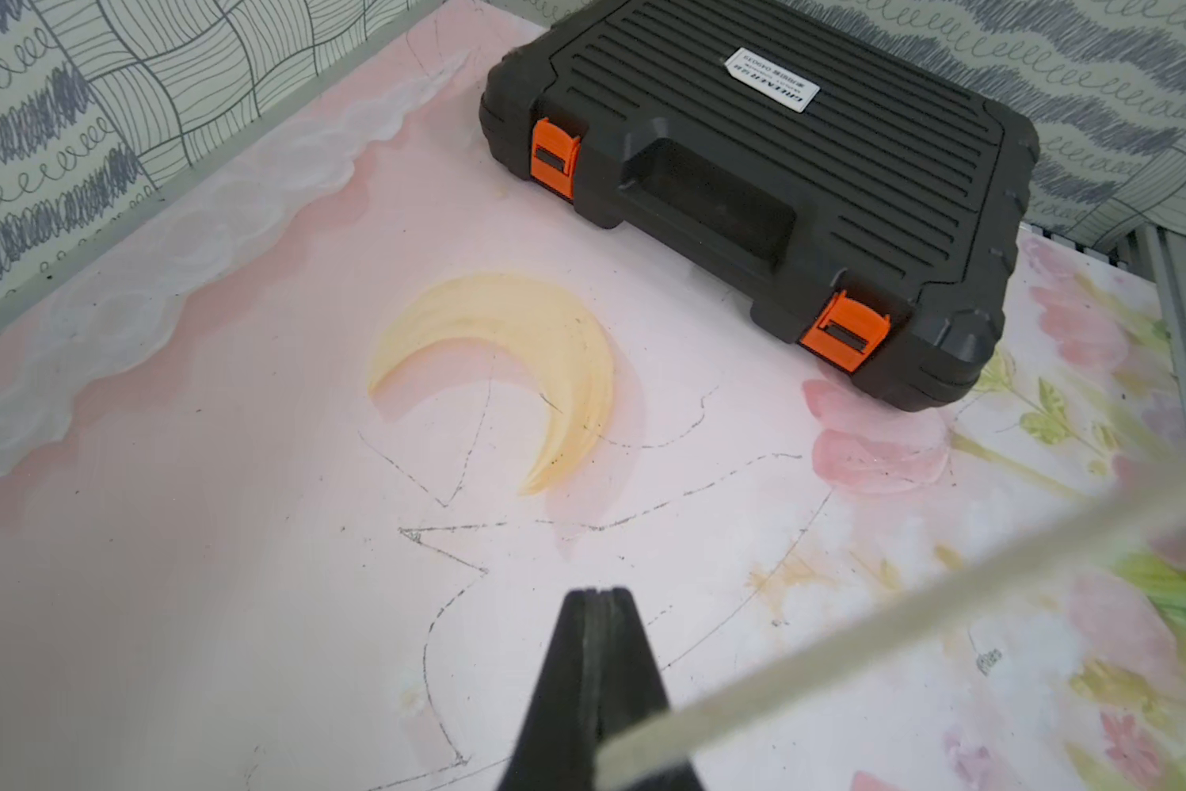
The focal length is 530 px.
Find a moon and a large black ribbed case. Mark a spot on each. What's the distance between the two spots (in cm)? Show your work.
Moon: pixel (531, 318), depth ≈ 36.1 cm
Large black ribbed case: pixel (863, 196), depth ≈ 35.3 cm
Difference in the image plane ≈ 23.4 cm
Depth difference = 36.1 − 35.3 = 0.8 cm
Total distance = √(difference in the image plane² + depth difference²) = √(23.4² + 0.8²) = 23.4 cm
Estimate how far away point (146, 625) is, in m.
0.246
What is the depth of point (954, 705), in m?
0.269
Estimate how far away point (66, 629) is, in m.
0.241
